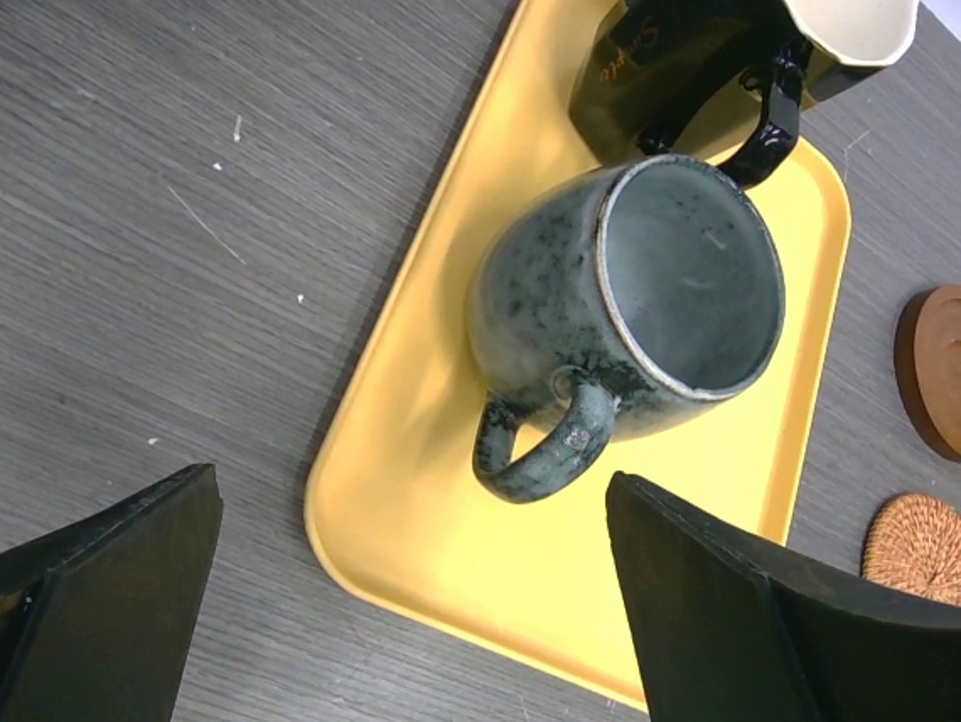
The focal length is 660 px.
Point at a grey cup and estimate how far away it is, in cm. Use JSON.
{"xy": [592, 329], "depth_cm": 19.3}
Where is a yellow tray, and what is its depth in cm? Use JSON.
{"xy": [408, 532], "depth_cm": 24.8}
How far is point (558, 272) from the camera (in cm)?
20.0
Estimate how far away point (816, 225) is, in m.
0.364
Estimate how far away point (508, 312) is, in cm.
21.9
